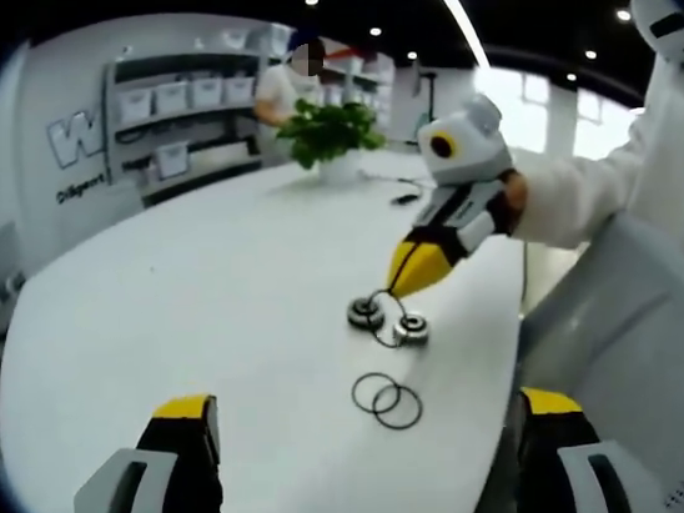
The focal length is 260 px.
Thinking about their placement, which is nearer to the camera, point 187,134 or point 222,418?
point 222,418

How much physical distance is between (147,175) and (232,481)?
2.312m

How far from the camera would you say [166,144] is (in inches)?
80.28

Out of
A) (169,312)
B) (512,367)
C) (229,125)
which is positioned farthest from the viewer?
(229,125)

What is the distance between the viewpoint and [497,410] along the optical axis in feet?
0.595

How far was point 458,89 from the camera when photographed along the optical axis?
13.527ft

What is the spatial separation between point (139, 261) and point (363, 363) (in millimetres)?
523

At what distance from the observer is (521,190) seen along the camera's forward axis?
20.5 centimetres

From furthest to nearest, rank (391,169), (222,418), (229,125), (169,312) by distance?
1. (229,125)
2. (391,169)
3. (169,312)
4. (222,418)

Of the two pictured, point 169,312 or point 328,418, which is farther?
point 169,312

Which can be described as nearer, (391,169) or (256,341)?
(256,341)

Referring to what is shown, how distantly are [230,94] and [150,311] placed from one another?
7.411 ft

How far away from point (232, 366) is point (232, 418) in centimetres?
6.3

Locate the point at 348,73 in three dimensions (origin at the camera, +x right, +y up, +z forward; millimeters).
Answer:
(39, 2494, 2974)

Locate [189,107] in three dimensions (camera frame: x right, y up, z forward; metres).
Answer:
(-1.296, 1.253, 1.694)

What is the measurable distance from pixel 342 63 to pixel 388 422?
155.76 inches

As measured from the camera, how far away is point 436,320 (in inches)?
11.70

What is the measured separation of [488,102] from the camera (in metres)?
0.179

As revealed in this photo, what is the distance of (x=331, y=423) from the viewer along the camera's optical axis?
7.45 inches

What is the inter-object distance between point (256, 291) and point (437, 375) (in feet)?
0.849

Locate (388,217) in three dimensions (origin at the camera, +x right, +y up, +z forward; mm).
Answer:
(106, 90, 598)

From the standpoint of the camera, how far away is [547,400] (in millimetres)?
69

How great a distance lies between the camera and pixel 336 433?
18.1 cm
